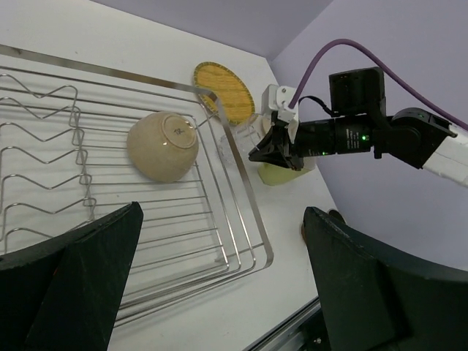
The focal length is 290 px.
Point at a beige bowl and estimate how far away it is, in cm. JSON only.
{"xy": [161, 140], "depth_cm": 41.9}
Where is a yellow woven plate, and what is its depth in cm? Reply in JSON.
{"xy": [212, 76], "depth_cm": 69.1}
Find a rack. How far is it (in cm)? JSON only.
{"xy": [69, 112], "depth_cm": 43.5}
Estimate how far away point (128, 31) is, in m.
0.59
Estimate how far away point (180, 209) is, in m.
0.49
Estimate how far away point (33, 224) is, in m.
0.34
